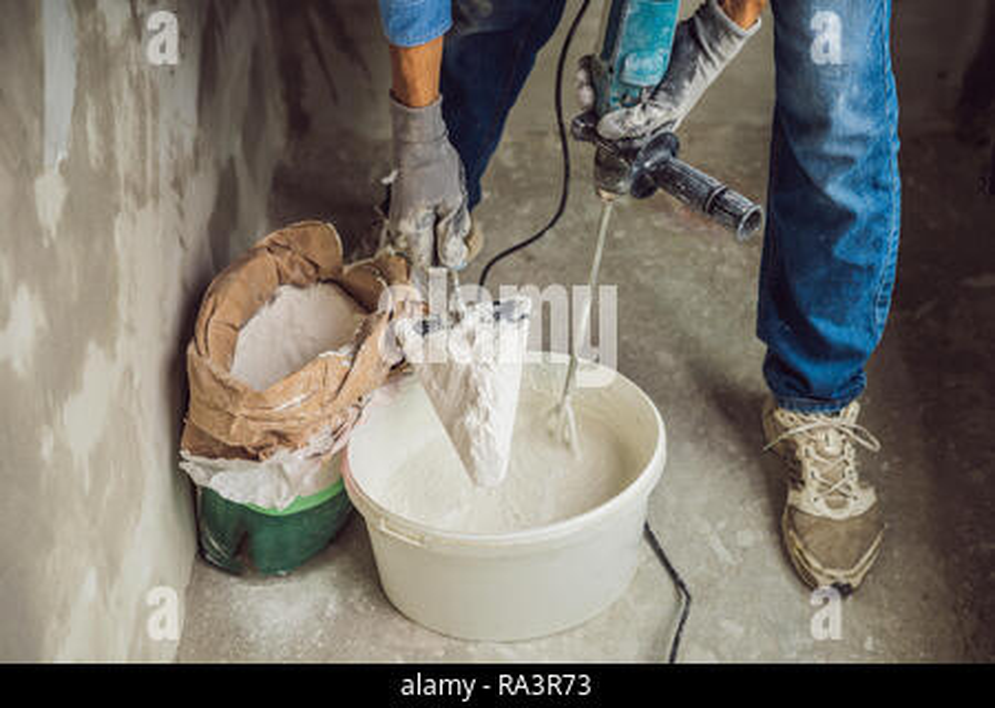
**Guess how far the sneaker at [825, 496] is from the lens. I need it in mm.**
1666

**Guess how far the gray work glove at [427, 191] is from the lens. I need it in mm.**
1607

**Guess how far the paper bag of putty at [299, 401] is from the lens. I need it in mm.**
1511

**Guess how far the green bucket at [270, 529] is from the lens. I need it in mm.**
1610

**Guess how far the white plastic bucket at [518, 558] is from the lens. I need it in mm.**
1466

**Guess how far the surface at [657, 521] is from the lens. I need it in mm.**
1708

